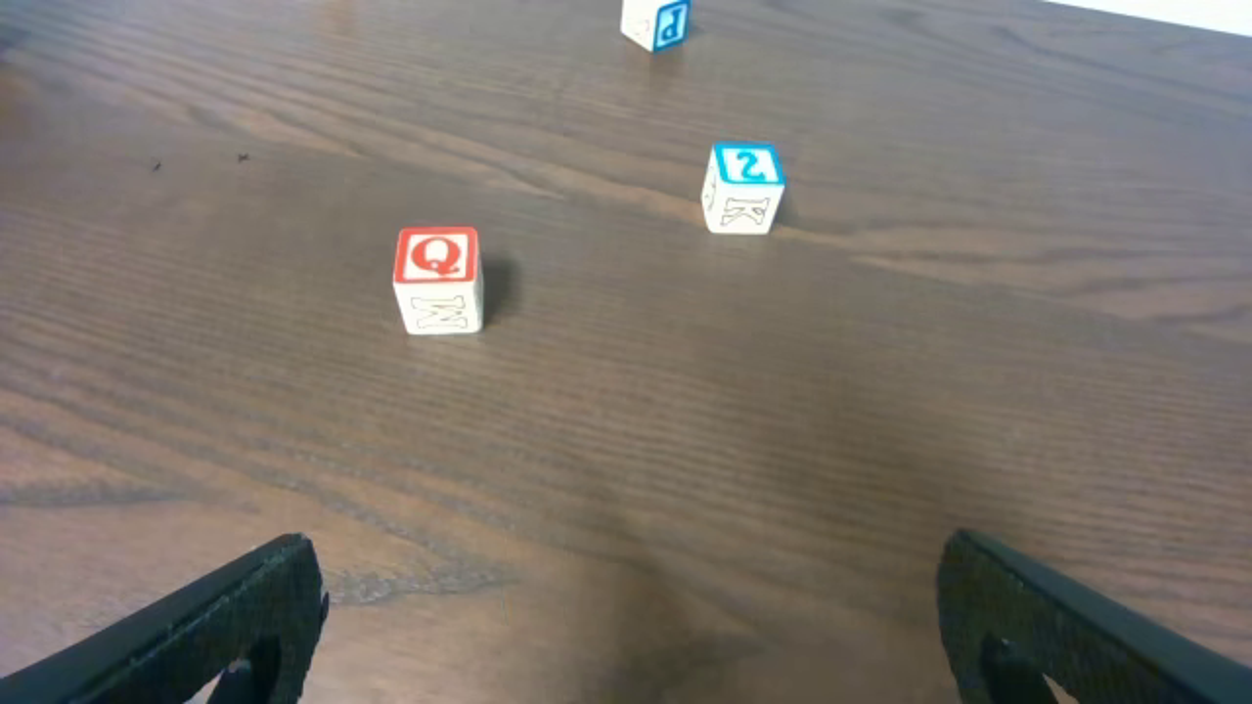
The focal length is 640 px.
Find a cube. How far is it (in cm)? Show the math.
Pixel: (437, 280)
Opposite edges: (438, 227), (438, 333)
Size in the image = 333 - 227 = 106 px
Real size ≈ 4.1 cm
Distance = focal length · real size / size in the image = 640 · 4.1 / 106 = 24.8 cm
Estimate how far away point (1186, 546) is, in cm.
22.8
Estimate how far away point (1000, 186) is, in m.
0.347
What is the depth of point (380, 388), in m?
0.240
